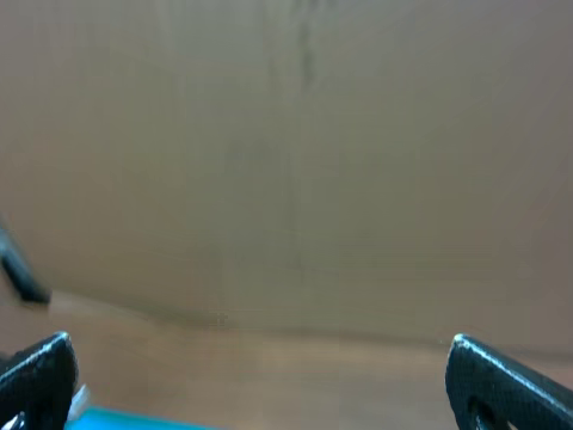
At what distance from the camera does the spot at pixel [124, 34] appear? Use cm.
about 56.5 centimetres
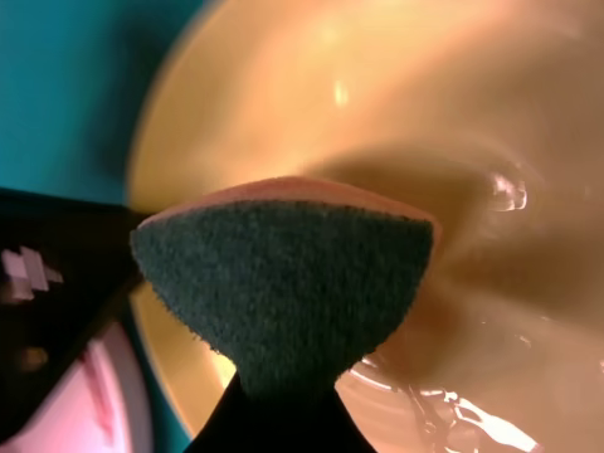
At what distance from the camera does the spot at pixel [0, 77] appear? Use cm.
about 21.0 centimetres
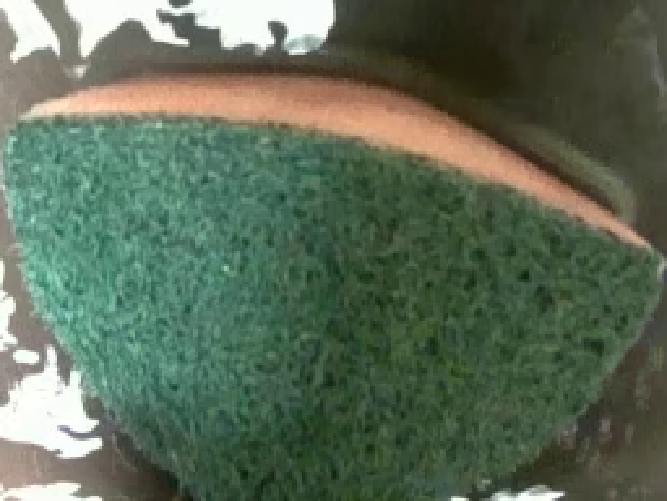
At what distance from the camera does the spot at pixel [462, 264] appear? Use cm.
about 6.5 centimetres
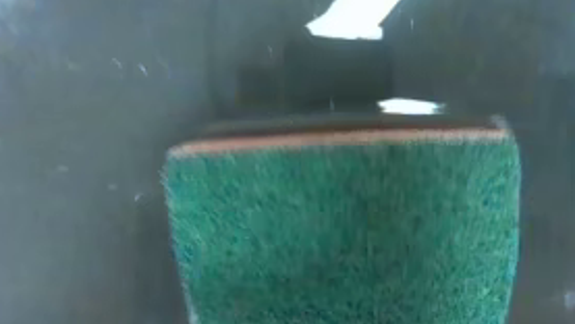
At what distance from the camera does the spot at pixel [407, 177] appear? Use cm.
about 10.3 centimetres
